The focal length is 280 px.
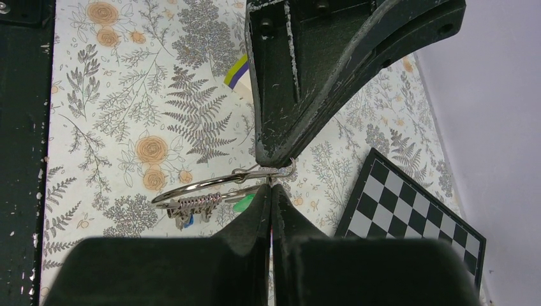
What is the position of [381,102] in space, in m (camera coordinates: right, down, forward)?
(0.226, -0.111, 0.572)

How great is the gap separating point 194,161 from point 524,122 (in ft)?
1.922

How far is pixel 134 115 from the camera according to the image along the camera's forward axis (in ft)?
1.222

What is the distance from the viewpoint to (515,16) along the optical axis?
50.8 centimetres

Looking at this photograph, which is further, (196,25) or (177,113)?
(196,25)

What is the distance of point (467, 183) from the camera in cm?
59.4

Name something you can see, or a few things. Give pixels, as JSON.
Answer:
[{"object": "blue key", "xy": [191, 220]}, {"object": "ring", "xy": [191, 187]}]

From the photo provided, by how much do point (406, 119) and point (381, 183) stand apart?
18.8 cm

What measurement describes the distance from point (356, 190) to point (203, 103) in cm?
28.3

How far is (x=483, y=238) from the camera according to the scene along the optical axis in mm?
548

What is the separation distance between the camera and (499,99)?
1.754ft

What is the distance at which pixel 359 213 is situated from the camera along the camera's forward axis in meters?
0.447

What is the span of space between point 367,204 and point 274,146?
368 mm

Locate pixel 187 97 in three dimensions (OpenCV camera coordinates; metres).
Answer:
(-0.127, -0.087, 0.409)

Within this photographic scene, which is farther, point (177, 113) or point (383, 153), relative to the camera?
point (383, 153)

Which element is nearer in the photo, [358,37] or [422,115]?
[358,37]

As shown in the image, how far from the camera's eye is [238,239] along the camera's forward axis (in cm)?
7.7

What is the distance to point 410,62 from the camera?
2.137 feet
